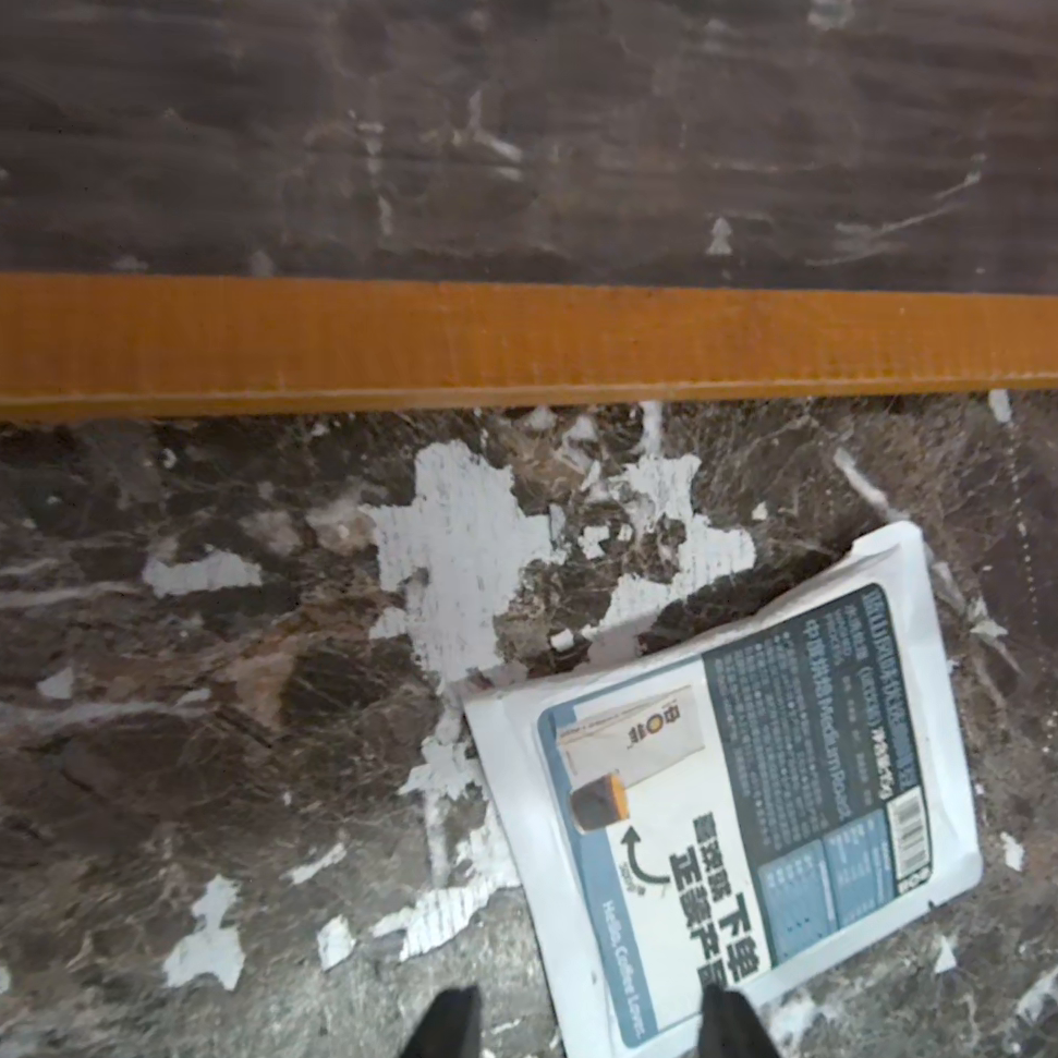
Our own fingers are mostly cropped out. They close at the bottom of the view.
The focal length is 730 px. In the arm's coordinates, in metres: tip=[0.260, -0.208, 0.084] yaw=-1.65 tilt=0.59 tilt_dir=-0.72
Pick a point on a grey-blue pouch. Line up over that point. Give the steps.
Grey-blue pouch: at (748, 780)
Going straight down, the gripper lands at: (472, 860)
Gap right in the picture ~ 0.066 m
Gap up in the picture ~ 0.012 m
Picture right, in the arm's axes = (cos(yaw), sin(yaw)) = (cos(-1.65), sin(-1.65)) = (-0.079, -0.997)
Picture up, in the arm's axes = (-sin(yaw), cos(yaw)) = (0.997, -0.079)
Move = gap right * picture right + gap up * picture up = 0.066 * (-0.079, -0.997) + 0.012 * (0.997, -0.079) = (0.007, -0.067) m
Goal = tip + move = (0.260, -0.208) + (0.007, -0.067) = (0.267, -0.275) m
Distance to move = sqrt(0.007**2 + (-0.067)**2) = 0.067 m
Lined up before moving (within 0.02 m)? 0.067 >= 0.02, so no
